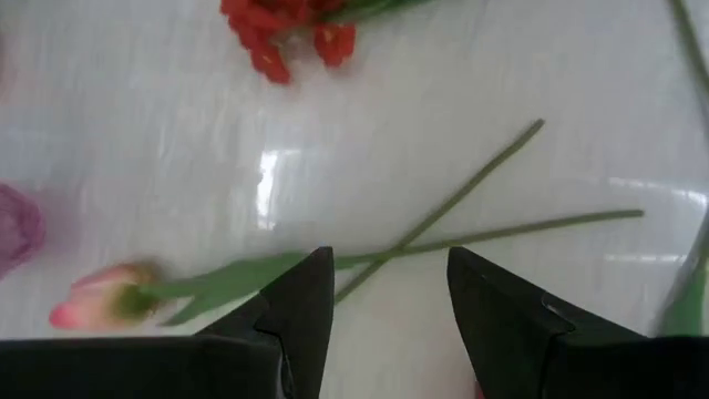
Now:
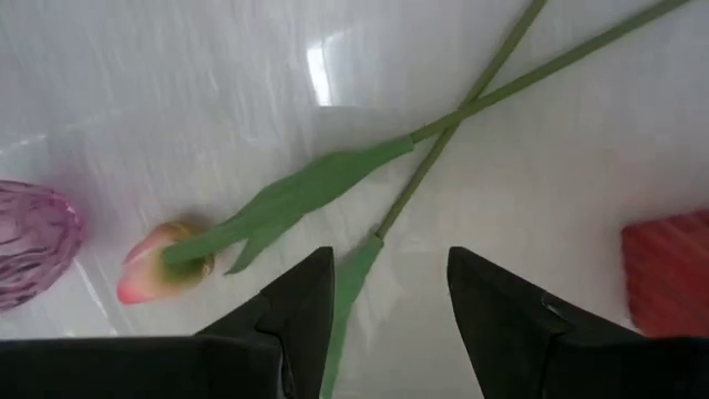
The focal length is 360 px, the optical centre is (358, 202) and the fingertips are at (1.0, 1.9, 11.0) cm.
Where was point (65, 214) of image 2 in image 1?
[36, 229]
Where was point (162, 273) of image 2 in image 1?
[110, 306]
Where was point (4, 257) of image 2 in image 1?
out of view
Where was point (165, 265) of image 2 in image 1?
[117, 300]
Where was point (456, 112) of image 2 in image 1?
[387, 252]
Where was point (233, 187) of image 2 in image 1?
[200, 254]
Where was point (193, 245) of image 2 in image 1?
[148, 289]
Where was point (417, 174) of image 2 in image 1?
[349, 286]
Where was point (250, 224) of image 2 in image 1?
[208, 285]
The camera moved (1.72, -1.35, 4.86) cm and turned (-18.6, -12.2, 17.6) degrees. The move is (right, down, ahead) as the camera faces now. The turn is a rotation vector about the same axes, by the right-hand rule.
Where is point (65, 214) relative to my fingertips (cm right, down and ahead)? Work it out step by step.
Same point in image 1: (36, 229)
Lens distortion: small
Corrected for the turn = (36, 229) rotated by (18.6, 12.2, -17.6) degrees = (158, 189)
Disparity in x = 158 - 65 = 93 px
Pixels from centre = 158 - 358 = -200 px
Depth = (focal length * move right - pixels from centre * move ahead) / disparity = (360 * 1.72 - (-200) * 4.86) / 93 = (619.2 - (-972)) / 93 = 1591.2 / 93 = 17.1 cm
Right of the camera ~ -14.1 cm
Down from the camera ~ 0.6 cm
Offset = (right, down, depth) - fingertips = (-14.1, 0.6, 17.1) - (1.0, 1.9, 11.0) = (-15.1, -1.3, 6.1) cm
Between the fingers? no
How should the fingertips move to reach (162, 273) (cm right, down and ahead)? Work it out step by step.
Same point in image 1: (110, 306)
Lens distortion: small
Corrected for the turn = (110, 306) rotated by (18.6, 12.2, -17.6) degrees = (239, 231)
Disparity in x = 239 - 162 = 77 px
Pixels from centre = 239 - 358 = -119 px
Depth = (focal length * move right - pixels from centre * move ahead) / disparity = (360 * 1.72 - (-119) * 4.86) / 77 = (619.2 - (-578.34)) / 77 = 1197.54 / 77 = 15.6 cm
Right of the camera = (x - centre x) * depth / focal length = (162 - 358) * 15.6 / 360 = -8.5 cm
Down from the camera = (y - centre y) * depth / focal length = (273 - 202) * 15.6 / 360 = 3.1 cm
Offset = (right, down, depth) - fingertips = (-8.5, 3.1, 15.6) - (1.0, 1.9, 11.0) = (-9.5, 1.2, 4.6) cm
Between the fingers? no
